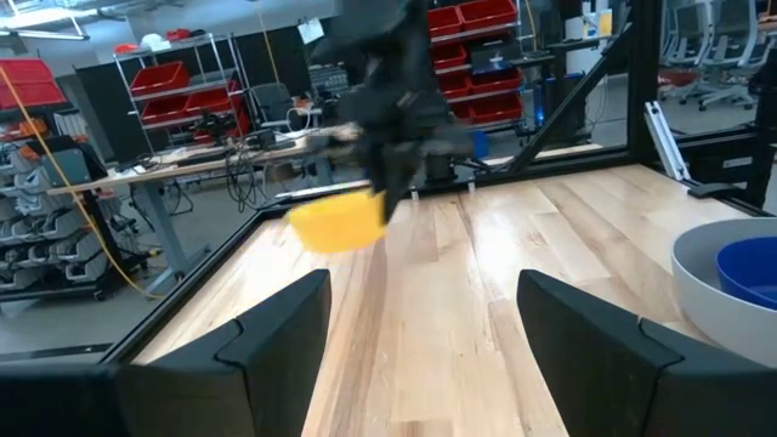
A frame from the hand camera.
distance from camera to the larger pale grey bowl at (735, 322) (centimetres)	28.2
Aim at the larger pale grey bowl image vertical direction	down
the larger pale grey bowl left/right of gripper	right
